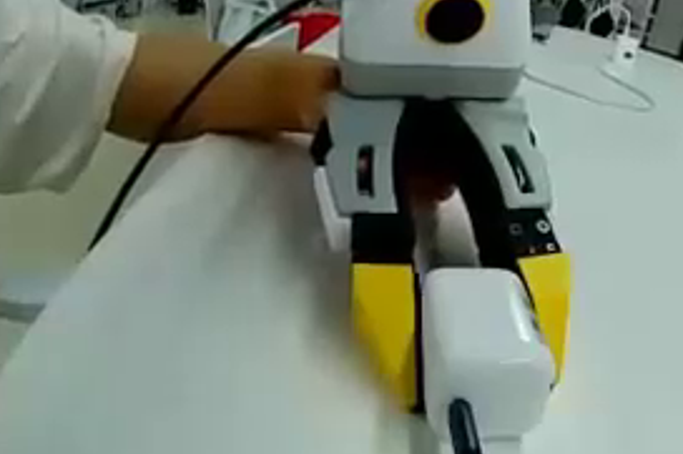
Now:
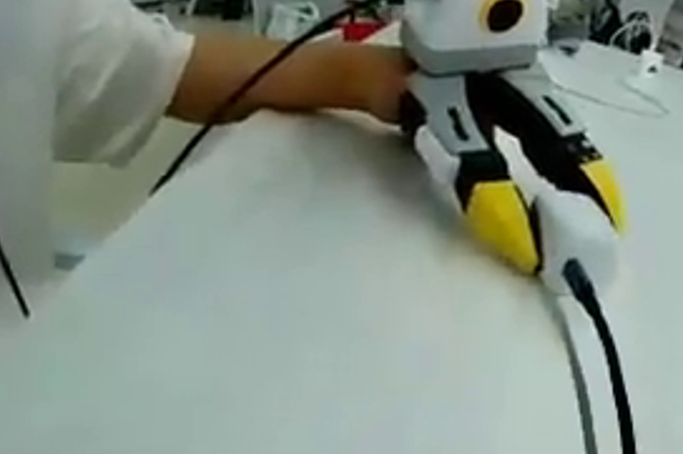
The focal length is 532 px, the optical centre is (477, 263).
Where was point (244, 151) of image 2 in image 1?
[185, 189]
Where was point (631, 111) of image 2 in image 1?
[613, 105]
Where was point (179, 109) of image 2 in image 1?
[119, 125]
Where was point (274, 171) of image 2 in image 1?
[217, 215]
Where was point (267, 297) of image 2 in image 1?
[223, 418]
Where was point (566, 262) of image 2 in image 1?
moved
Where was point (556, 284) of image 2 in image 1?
moved
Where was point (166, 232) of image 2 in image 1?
[92, 319]
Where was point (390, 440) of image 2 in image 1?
out of view
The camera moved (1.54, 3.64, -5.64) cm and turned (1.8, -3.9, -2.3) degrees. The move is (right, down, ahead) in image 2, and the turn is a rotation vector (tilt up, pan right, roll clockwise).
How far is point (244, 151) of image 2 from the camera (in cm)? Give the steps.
Same point in image 1: (185, 189)
Lens distortion: too large to triangulate
Depth ≈ 32.6 cm
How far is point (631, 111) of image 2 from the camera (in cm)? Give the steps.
Same point in image 1: (613, 105)
Lens distortion: too large to triangulate
Depth ≈ 73.3 cm
